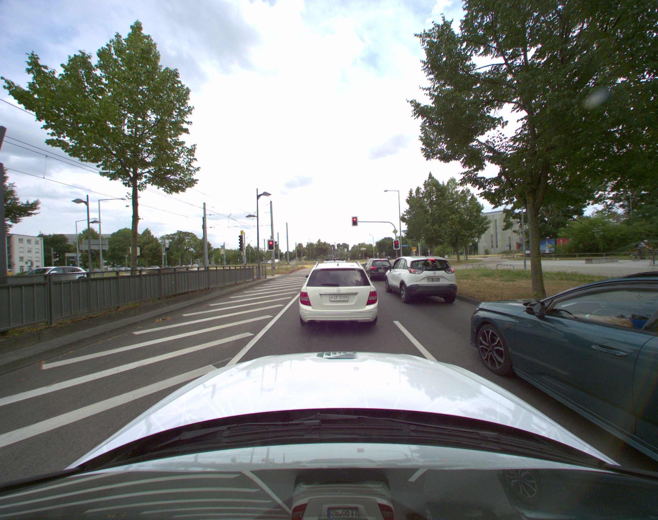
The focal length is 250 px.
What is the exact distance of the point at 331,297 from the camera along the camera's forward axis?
15.9 feet

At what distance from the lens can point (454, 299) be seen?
8.17 metres

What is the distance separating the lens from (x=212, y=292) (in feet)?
33.6

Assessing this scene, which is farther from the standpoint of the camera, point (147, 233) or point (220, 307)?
point (147, 233)

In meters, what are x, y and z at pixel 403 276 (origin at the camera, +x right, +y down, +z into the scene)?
(2.36, 0.61, 8.34)

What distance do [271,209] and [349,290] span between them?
2787 centimetres

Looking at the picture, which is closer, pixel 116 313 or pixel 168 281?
pixel 116 313

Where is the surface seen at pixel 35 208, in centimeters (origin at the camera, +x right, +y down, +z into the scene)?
(-2705, -450, 2238)

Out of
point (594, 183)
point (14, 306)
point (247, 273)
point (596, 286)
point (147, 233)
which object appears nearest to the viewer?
point (596, 286)

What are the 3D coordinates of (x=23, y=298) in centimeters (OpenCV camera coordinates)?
(-528, 68, 420)

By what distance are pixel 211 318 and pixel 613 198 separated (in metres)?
76.7

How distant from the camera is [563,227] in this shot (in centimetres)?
4142

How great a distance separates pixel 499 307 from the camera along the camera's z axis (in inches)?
126

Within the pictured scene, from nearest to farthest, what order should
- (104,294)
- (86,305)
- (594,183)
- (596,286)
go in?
(596,286), (86,305), (104,294), (594,183)

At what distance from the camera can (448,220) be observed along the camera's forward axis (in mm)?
30579

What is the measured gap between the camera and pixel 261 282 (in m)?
15.2

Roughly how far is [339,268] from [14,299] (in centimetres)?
556

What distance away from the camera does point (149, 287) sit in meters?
7.02

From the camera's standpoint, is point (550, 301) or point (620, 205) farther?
point (620, 205)

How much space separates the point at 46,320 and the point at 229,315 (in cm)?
328

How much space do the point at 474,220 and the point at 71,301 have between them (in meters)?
42.6

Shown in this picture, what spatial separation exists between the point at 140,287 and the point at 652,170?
12.7 meters

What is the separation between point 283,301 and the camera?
8.91m
